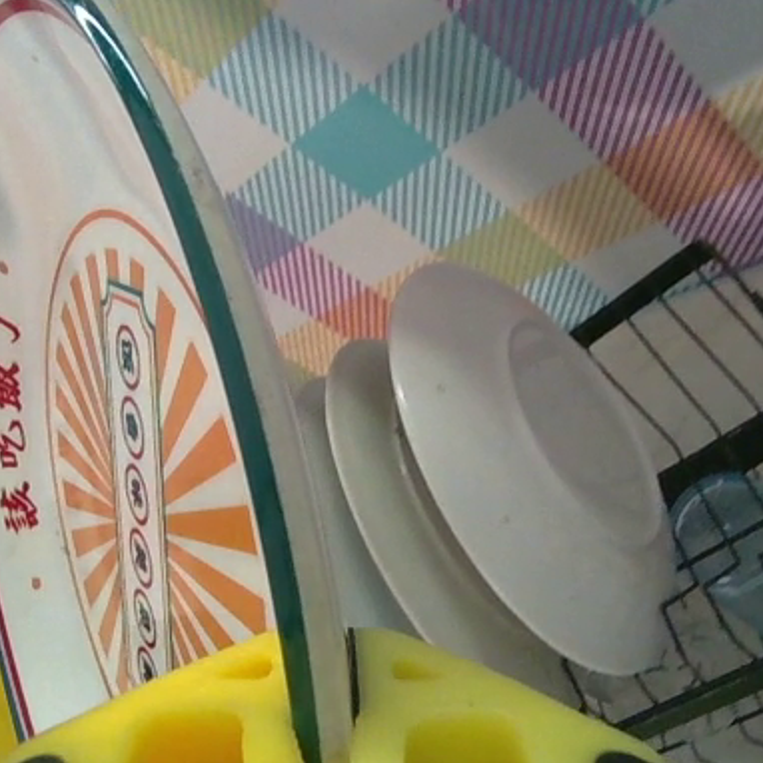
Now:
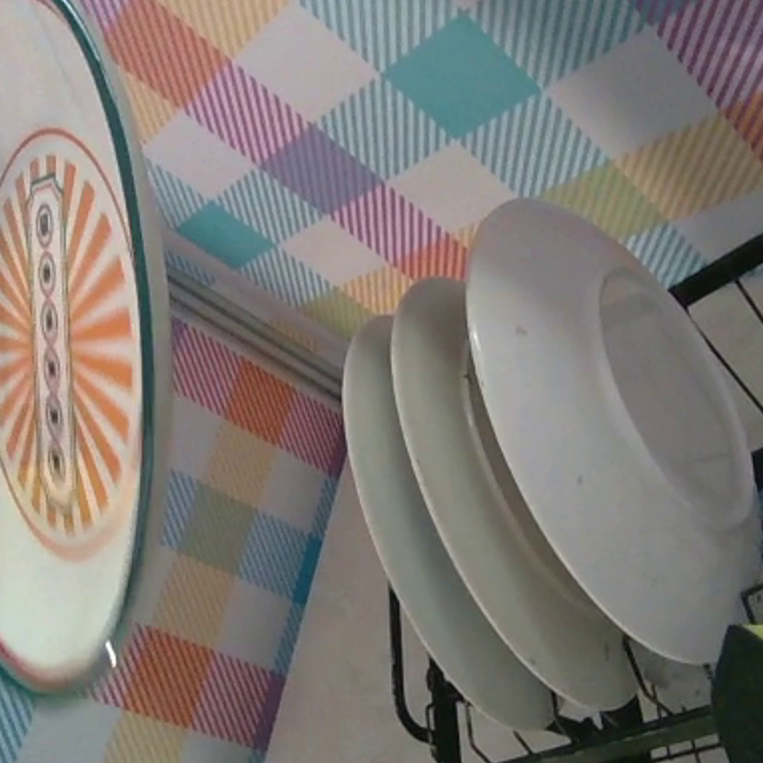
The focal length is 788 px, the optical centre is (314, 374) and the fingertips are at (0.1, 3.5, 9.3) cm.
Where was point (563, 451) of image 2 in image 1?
[488, 494]
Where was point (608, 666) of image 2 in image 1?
[552, 687]
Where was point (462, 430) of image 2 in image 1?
[397, 481]
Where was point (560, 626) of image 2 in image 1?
[504, 656]
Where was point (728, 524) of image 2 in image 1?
[642, 543]
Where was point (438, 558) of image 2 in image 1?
[388, 603]
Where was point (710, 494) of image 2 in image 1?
[623, 517]
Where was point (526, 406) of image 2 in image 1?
[452, 456]
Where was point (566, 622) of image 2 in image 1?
[509, 652]
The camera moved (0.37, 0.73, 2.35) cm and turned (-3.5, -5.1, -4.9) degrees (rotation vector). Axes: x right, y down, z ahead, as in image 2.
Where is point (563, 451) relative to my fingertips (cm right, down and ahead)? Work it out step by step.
Match in image 1: (488, 494)
Lens distortion: small
Without the rotation = (488, 494) rotated by (3.5, 5.1, 4.9) degrees = (552, 465)
Shift in y = 465 - 451 = 14 px
Pixels from centre = 465 - 374 = 91 px
Depth = (focal length * move down - pixels from centre * move ahead) / shift = (788 * 0.73 - 91 * 2.35) / 14 = (575.24 - 213.85) / 14 = 361.39 / 14 = 25.8 cm
Right of the camera = (x - centre x) * depth / focal length = (563 - 314) * 25.8 / 788 = 8.2 cm
Down from the camera = (y - centre y) * depth / focal length = (451 - 374) * 25.8 / 788 = 2.5 cm
From the fingertips = (right, down, depth) - fingertips = (8.2, 2.5, 25.8) - (0.1, 3.5, 9.3) = (8.1, -1.0, 16.5) cm
Would the fingertips close on that exact spot? no
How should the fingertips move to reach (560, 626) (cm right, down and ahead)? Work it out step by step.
Match in image 1: (504, 656)
Lens distortion: small
Without the rotation = (504, 656) rotated by (3.5, 5.1, 4.9) degrees = (552, 627)
Shift in x = 552 - 560 = -8 px, too small to triangulate
Estimated depth ~ 29.0 cm
Right of the camera = (x - centre x) * depth / focal length = (560 - 314) * 29.0 / 788 = 9.1 cm
Down from the camera = (y - centre y) * depth / focal length = (626 - 374) * 29.0 / 788 = 9.3 cm
From the fingertips = (right, down, depth) - fingertips = (9.1, 9.3, 29.0) - (0.1, 3.5, 9.3) = (9.0, 5.8, 19.7) cm
Would the fingertips close on that exact spot? no
